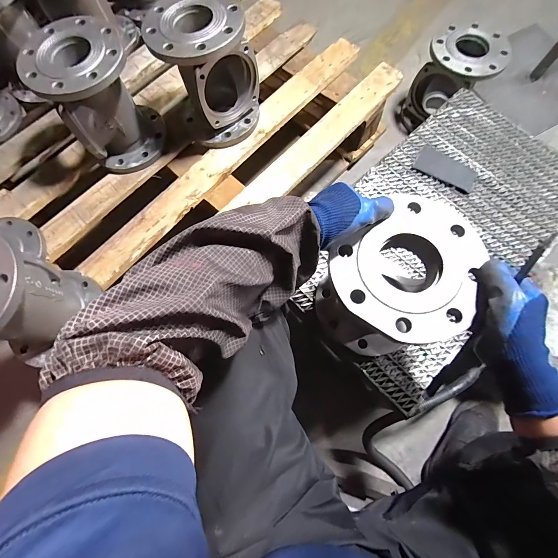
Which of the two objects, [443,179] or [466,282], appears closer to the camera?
[466,282]

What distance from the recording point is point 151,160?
2.408ft

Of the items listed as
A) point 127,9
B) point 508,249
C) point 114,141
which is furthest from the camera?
point 127,9

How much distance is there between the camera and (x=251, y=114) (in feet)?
2.42

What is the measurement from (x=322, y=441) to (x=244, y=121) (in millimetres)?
794

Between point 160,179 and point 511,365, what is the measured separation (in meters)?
0.78

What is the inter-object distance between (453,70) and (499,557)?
3.111 ft

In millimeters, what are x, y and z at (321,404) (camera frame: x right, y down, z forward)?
(102, 304, 720)

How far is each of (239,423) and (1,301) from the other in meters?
0.38

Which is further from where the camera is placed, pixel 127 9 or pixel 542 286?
pixel 127 9

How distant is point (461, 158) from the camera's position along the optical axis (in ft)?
2.26

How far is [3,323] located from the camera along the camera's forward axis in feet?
1.34

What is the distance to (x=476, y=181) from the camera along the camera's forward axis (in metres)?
0.67

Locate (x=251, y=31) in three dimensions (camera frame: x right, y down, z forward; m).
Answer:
(-0.078, -0.712, 0.853)

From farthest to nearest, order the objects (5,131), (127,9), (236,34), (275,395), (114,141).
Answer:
(127,9) → (5,131) → (114,141) → (236,34) → (275,395)

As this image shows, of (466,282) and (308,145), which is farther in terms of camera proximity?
(308,145)

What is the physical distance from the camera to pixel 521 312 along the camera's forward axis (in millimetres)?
302

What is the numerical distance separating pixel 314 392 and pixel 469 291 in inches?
18.84

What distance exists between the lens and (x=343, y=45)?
830 millimetres

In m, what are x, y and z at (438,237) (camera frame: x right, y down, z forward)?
(0.211, -0.055, 0.394)

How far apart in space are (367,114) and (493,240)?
42.4 cm

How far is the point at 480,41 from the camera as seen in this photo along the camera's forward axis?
2.426 feet

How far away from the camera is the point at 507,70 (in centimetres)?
104.8
